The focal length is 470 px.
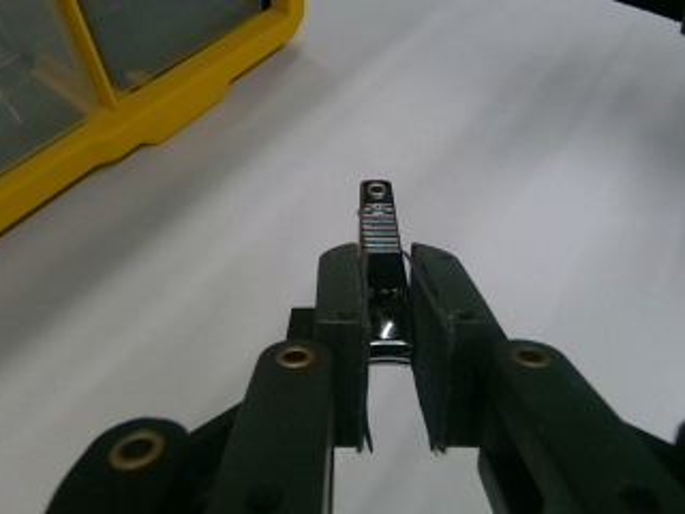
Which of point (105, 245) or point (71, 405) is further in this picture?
point (105, 245)

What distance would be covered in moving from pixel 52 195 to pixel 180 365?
0.360 feet

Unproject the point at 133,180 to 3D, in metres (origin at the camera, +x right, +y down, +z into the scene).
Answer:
(-0.104, -0.038, 0.229)

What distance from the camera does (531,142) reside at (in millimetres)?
270

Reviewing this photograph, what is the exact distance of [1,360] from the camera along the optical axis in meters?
0.177

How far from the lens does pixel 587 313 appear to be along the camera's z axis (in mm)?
213

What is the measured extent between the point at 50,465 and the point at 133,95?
168 mm

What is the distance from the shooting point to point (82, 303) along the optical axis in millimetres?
193

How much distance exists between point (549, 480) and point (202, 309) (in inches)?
6.68

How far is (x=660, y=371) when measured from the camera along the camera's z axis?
201 millimetres

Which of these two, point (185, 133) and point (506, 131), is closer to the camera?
point (185, 133)

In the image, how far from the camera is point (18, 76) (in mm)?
181

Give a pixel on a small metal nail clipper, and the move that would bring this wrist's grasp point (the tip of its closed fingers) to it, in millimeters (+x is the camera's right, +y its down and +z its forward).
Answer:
(377, 219), offset (0, -16, -4)

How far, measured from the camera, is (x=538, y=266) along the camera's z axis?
0.225 meters

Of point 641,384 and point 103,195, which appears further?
point 103,195

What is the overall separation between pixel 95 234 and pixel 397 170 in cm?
15.2

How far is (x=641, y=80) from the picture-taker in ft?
1.018

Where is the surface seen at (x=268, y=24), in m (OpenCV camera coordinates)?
(-0.044, -0.137, 0.271)
